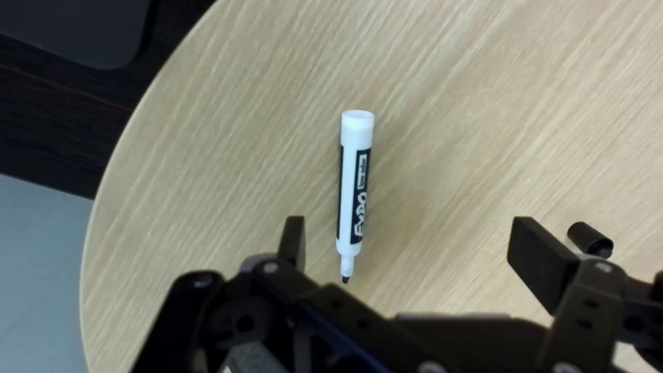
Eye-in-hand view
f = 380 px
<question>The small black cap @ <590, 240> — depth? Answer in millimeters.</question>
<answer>248mm</answer>
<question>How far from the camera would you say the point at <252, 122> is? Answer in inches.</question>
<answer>8.5in</answer>
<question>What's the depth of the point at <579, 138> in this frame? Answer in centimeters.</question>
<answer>23.7cm</answer>
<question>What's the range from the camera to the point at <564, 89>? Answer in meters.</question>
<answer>0.223m</answer>
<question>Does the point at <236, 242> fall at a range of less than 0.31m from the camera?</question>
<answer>Yes</answer>
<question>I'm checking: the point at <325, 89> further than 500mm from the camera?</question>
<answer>No</answer>
